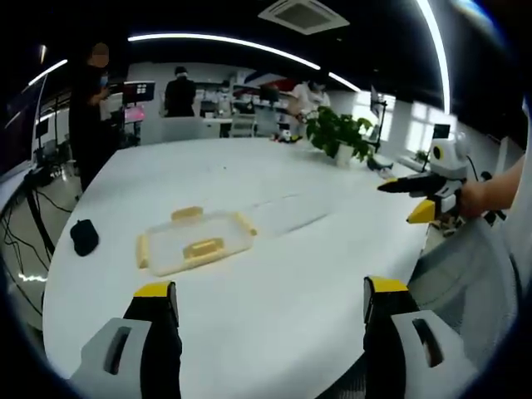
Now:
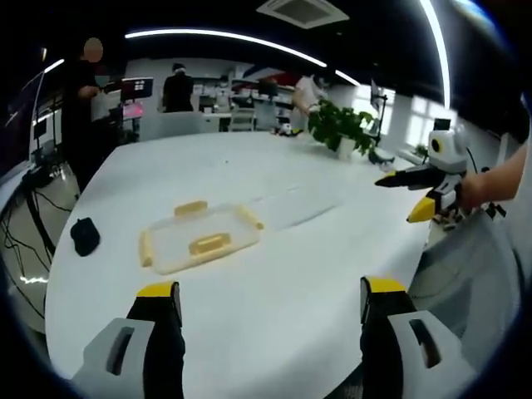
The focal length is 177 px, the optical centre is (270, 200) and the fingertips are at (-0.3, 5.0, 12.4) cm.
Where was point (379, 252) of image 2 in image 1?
[377, 257]
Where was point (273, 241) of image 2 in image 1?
[267, 247]
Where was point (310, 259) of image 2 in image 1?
[305, 265]
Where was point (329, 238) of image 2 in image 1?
[325, 244]
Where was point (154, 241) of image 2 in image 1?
[151, 244]
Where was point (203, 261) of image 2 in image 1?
[198, 264]
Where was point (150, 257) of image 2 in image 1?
[147, 259]
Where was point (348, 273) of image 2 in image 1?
[346, 280]
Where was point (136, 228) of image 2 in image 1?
[134, 231]
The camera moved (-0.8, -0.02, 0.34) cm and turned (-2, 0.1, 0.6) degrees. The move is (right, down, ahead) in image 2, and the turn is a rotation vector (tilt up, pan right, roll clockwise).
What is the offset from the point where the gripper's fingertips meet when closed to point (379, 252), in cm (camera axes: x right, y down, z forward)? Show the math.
Match in image 1: (377, 257)
Lens distortion: too large to triangulate
Depth by eye ≈ 27.1 cm
Right of the camera ≈ 20.1 cm
Down from the camera ≈ 9.6 cm
Offset = (right, down, depth) - fingertips = (20.1, 9.6, 27.1) - (-0.3, 5.0, 12.4) = (20.4, 4.6, 14.7) cm
Between the fingers? no
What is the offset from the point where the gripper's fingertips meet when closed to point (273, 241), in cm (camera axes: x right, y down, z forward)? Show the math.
Match in image 1: (267, 247)
Lens distortion: small
Without the rotation = (267, 247) rotated by (2, -0.1, -0.6) degrees = (267, 240)
Shift in x = 267 - 273 = -6 px, too small to triangulate
Depth by eye ≈ 27.7 cm
Right of the camera ≈ 0.6 cm
Down from the camera ≈ 6.5 cm
Offset = (right, down, depth) - fingertips = (0.6, 6.5, 27.7) - (-0.3, 5.0, 12.4) = (0.9, 1.5, 15.3) cm
Between the fingers? no
